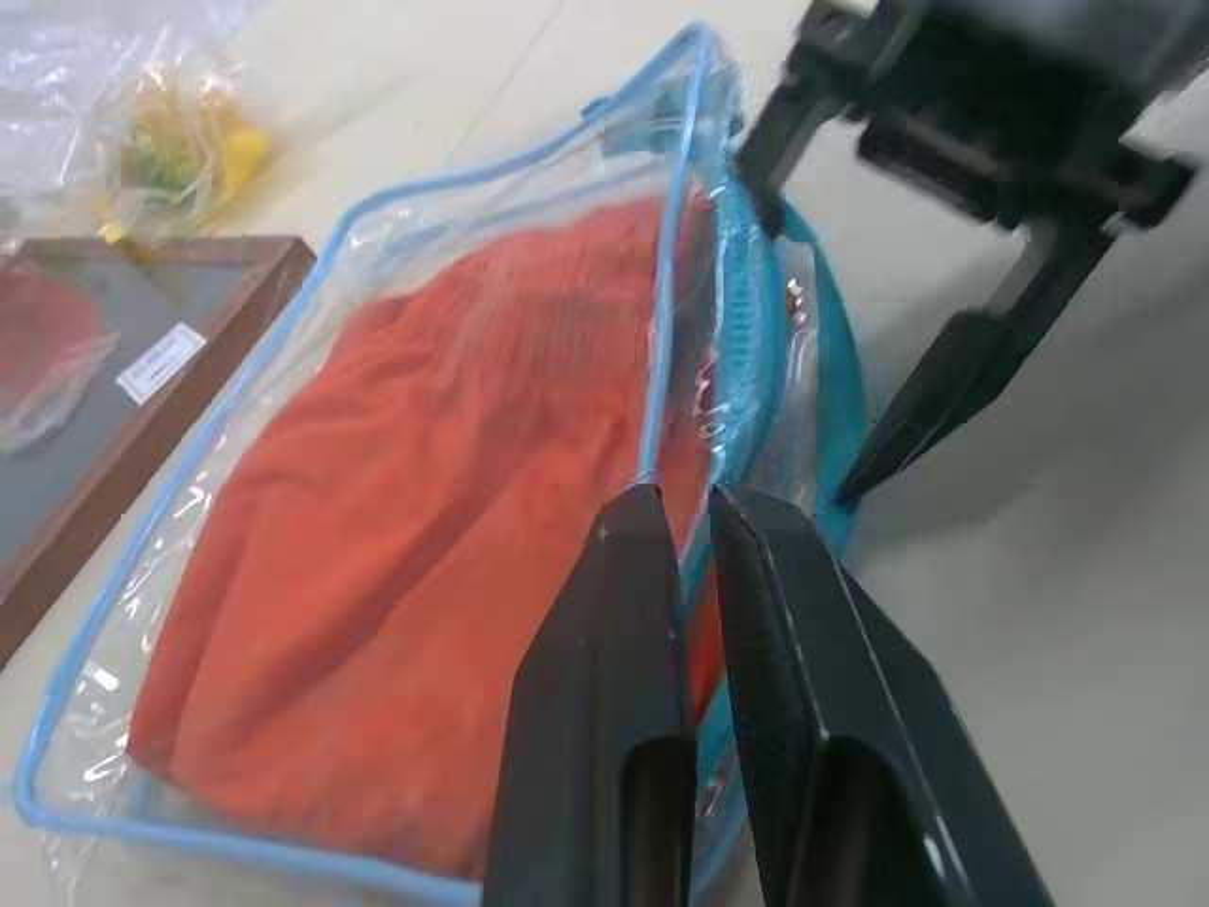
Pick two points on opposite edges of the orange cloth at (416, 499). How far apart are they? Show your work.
Actual size ≈ 16.3 cm
Edges: (287, 838), (518, 234)
Size in the image = √((518 − 287)² + (838 − 234)²) = 647 px
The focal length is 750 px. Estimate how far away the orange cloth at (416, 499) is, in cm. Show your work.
Distance = focal length × actual size ÷ size in the image = 750 × 16.3 ÷ 647 = 18.9 cm
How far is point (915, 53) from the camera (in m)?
0.141
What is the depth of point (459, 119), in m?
0.387
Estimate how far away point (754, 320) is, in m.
0.143
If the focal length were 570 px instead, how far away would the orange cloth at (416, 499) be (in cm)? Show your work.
Distance = focal length × actual size ÷ size in the image = 570 × 16.3 ÷ 647 = 14.4 cm
